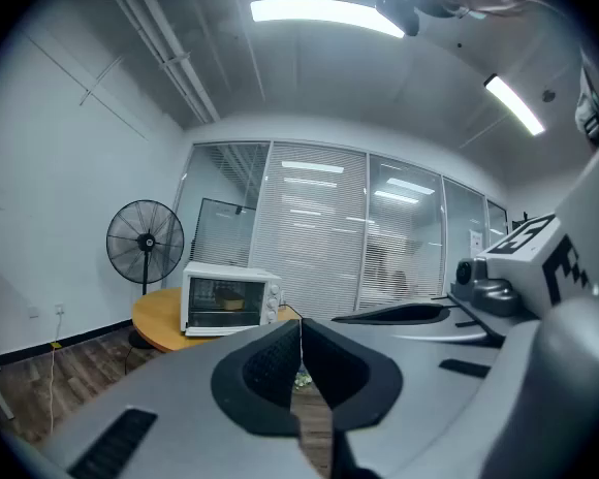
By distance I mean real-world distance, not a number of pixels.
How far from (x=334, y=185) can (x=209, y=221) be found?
141.7 centimetres

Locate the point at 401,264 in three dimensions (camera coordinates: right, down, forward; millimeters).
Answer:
(1052, 264, 1440)

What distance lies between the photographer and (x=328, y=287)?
1.433 m

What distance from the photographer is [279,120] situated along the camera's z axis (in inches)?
64.57

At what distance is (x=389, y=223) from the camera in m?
1.485

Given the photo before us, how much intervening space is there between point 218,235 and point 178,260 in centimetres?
49.8

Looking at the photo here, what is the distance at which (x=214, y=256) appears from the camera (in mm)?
1548

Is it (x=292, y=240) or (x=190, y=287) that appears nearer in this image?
(x=190, y=287)

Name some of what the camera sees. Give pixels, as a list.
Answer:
- microwave [230,297]

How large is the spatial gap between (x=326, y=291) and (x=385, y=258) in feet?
2.225

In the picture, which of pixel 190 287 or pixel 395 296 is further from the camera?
pixel 395 296

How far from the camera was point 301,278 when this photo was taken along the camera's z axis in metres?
1.444

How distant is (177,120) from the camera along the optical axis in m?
1.485

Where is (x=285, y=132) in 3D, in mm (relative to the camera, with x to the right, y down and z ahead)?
(-162, -1264, 1614)

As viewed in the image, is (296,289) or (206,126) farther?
(206,126)

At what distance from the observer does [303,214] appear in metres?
1.509

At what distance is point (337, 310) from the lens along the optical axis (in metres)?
1.408

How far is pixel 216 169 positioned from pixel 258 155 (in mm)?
546
